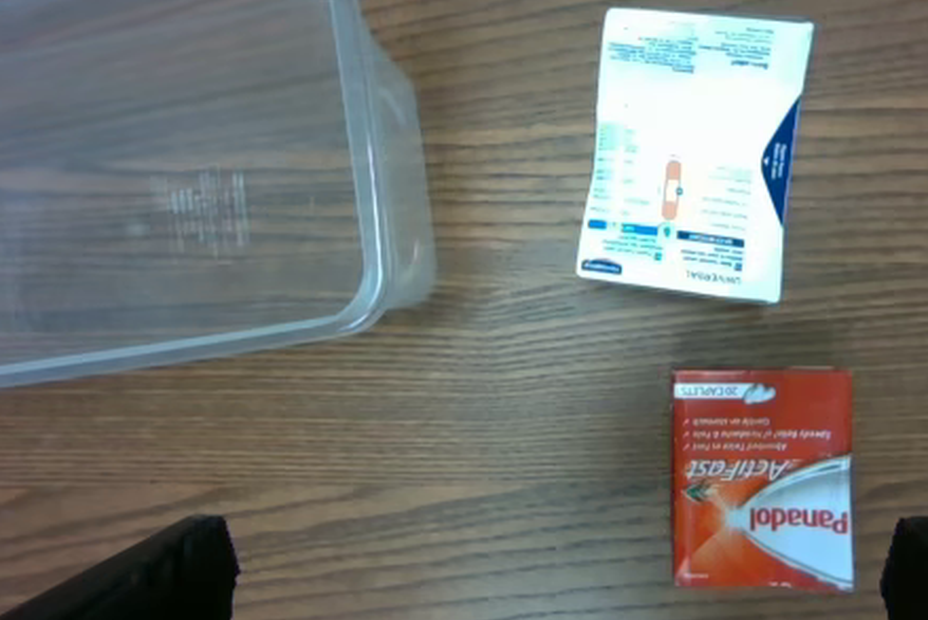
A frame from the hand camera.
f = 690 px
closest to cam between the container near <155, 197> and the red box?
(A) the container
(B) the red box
B
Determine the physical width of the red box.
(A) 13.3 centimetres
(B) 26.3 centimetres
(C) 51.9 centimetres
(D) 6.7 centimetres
D
